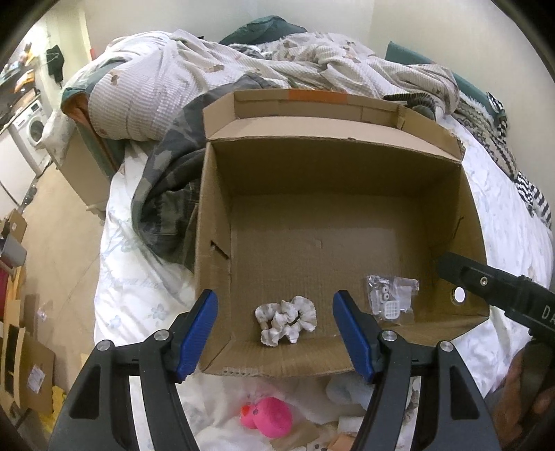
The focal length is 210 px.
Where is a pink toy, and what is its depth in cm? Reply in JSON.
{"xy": [272, 416], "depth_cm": 14.1}
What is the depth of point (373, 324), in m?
0.080
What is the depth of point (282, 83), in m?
0.338
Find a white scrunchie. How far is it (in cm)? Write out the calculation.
Location: (286, 322)
Edges: (260, 327), (316, 314)
Size in pixels = √((316 − 260)² + (327 − 314)²) = 57 px
Actual size ≈ 5.9 cm
Distance = focal length × actual size ÷ size in pixels = 210 × 5.9 ÷ 57 = 21.7 cm
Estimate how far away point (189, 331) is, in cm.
7.8
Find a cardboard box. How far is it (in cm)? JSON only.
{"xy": [312, 167], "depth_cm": 20.7}
